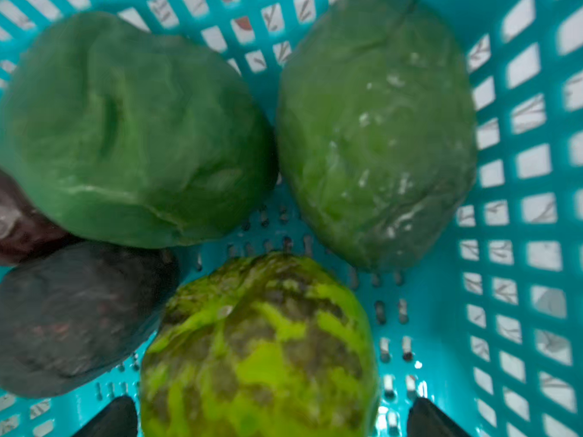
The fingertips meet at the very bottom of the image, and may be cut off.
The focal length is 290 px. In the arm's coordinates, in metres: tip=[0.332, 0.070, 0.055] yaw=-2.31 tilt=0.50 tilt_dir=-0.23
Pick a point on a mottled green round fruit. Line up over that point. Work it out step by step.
Mottled green round fruit: at (255, 383)
Spot straight below the gripper: (273, 418)
Error right in the image ~ 0.002 m
Error up in the image ~ 0.023 m
Image right, in the arm's axes = (cos(yaw), sin(yaw)) = (cos(-2.31), sin(-2.31)) = (-0.674, -0.739)
Image up, in the arm's axes = (-sin(yaw), cos(yaw)) = (0.739, -0.674)
Move = error right * image right + error up * image up = 0.002 * (-0.674, -0.739) + 0.023 * (0.739, -0.674) = (0.016, -0.017) m
New position = tip + move = (0.332, 0.070) + (0.016, -0.017) = (0.348, 0.053) m
Length of the move = sqrt(0.016**2 + (-0.017)**2) = 0.023 m
Lined up before moving (within 0.02 m)? 0.023 >= 0.02, so no
